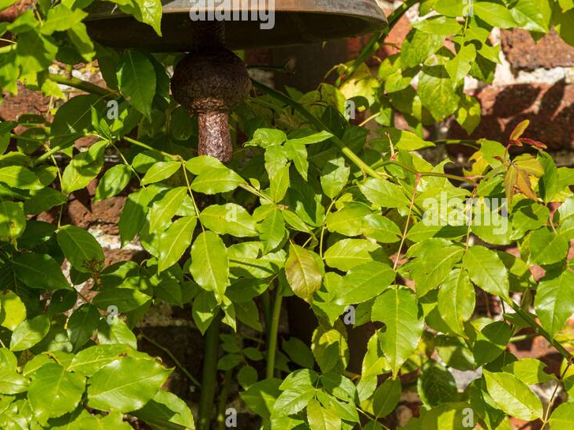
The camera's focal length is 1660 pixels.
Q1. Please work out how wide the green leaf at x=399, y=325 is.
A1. 0.04 metres

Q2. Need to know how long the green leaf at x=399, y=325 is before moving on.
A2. 0.07 metres

